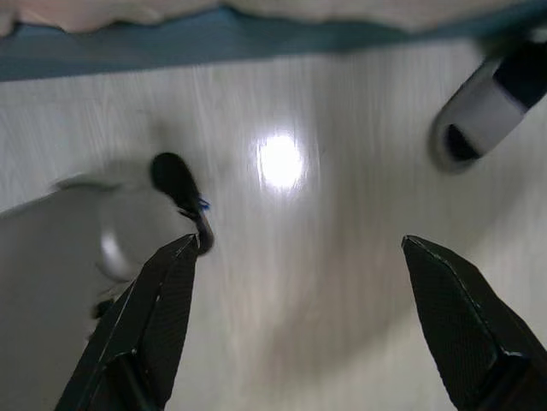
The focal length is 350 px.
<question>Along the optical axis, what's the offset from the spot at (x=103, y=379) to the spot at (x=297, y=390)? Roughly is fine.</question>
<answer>0.62 meters</answer>
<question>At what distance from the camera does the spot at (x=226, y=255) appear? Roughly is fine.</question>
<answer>0.62 meters</answer>
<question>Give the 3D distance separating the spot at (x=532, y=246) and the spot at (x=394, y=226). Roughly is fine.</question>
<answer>0.27 meters</answer>
